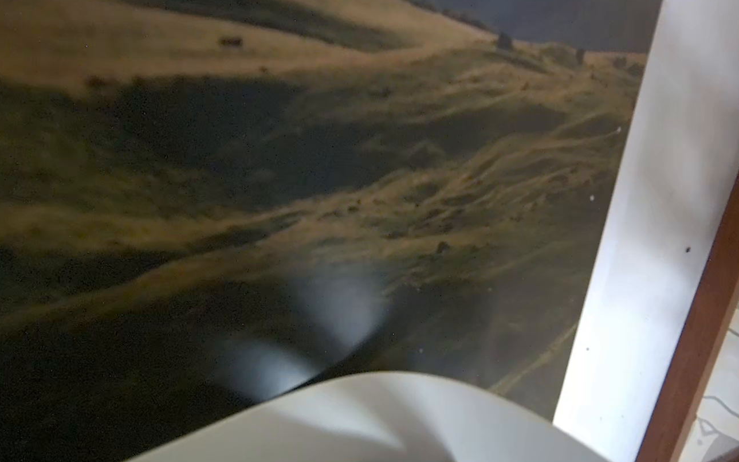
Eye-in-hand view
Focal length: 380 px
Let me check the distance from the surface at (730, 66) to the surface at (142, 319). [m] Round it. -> Roughly 0.22 meters.
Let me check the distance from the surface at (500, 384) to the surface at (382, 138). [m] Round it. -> Roughly 0.08 meters.
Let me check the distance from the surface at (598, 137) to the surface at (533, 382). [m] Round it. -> Roughly 0.08 meters.
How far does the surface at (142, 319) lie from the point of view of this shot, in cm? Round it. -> 6 centimeters.
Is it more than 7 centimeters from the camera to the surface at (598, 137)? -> yes
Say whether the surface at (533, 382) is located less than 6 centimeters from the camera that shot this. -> no
